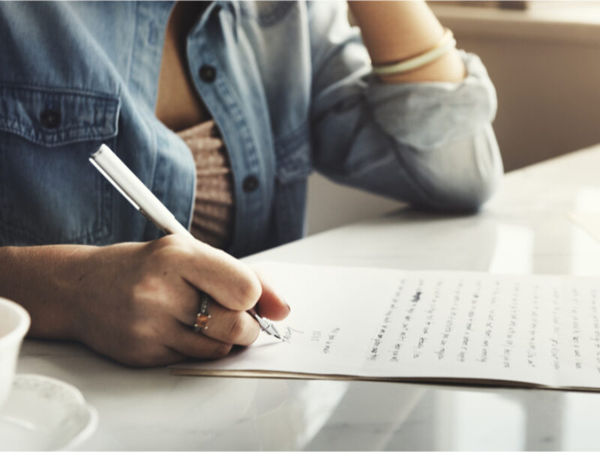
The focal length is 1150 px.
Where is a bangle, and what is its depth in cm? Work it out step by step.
Location: (419, 58)
Opposite edges: (377, 74), (455, 40)
Size in pixels = √((455 - 377)² + (74 - 40)²) = 85 px
True size ≈ 6.7 cm
Depth = focal length · true size / size in pixels = 1150 · 6.7 / 85 = 90.6 cm
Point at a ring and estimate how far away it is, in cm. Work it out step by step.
Location: (202, 314)
Opposite edges: (199, 330), (205, 294)
Size in pixels = √((205 - 199)² + (330 - 294)²) = 36 px
True size ≈ 1.8 cm
Depth = focal length · true size / size in pixels = 1150 · 1.8 / 36 = 57.5 cm
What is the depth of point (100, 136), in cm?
81.2
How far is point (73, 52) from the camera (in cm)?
79.1
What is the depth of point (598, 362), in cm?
57.9
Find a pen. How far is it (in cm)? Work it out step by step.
Location: (149, 205)
Opposite edges: (95, 151), (280, 339)
Size in pixels = √((280 - 95)² + (339 - 151)²) = 264 px
True size ≈ 13.3 cm
Depth = focal length · true size / size in pixels = 1150 · 13.3 / 264 = 57.9 cm
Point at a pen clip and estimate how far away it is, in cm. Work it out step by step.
Location: (116, 186)
Opposite edges: (89, 157), (151, 220)
Size in pixels = √((151 - 89)² + (220 - 157)²) = 88 px
True size ≈ 4.3 cm
Depth = focal length · true size / size in pixels = 1150 · 4.3 / 88 = 56.2 cm
